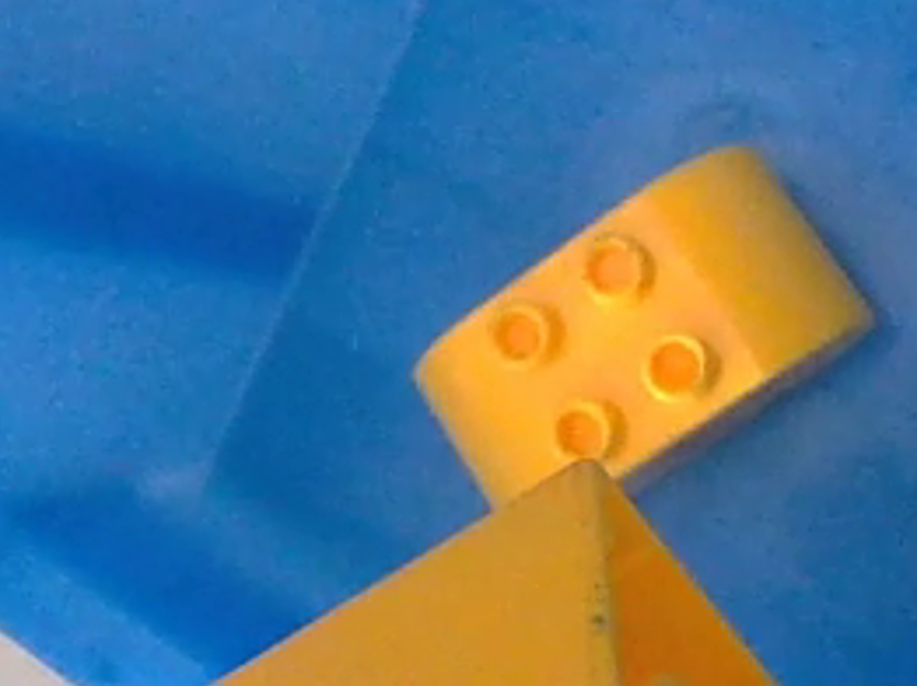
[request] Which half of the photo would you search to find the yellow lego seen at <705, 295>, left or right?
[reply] right
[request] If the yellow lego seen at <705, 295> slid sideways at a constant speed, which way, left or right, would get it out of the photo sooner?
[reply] right
